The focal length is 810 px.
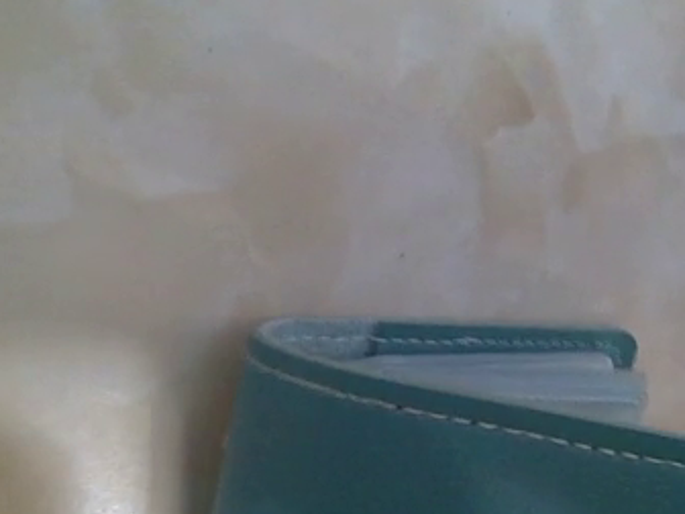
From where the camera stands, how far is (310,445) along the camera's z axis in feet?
0.314

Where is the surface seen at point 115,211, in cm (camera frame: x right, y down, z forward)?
(-2.6, -0.5, 9.4)

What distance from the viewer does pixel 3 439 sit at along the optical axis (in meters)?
0.093

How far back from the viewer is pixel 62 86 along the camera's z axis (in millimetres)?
89

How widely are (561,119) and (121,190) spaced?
6.9 centimetres

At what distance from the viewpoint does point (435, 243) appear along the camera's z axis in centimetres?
12.0

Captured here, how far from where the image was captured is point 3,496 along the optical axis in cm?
9.4

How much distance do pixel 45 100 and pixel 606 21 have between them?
8.4 cm

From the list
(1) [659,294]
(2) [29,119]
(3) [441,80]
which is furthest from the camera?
(1) [659,294]

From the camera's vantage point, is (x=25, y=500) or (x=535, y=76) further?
(x=535, y=76)

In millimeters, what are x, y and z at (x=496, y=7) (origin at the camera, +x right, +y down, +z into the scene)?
(21, -34, 116)

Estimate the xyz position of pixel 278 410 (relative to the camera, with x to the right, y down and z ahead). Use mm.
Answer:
(-8, 19, 96)

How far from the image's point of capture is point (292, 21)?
0.101m

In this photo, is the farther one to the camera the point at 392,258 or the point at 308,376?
the point at 392,258

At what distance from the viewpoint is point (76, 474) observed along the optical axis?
3.87 inches

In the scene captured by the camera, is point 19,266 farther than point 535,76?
No

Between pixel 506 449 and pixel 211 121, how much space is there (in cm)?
5.3

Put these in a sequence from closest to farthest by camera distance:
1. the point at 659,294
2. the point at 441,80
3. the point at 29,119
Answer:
the point at 29,119 → the point at 441,80 → the point at 659,294

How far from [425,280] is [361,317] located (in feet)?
0.039

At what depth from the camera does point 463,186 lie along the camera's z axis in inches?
4.73

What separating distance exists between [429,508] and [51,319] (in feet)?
0.166

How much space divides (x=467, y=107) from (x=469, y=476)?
0.052 meters

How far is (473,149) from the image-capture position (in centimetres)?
11.9
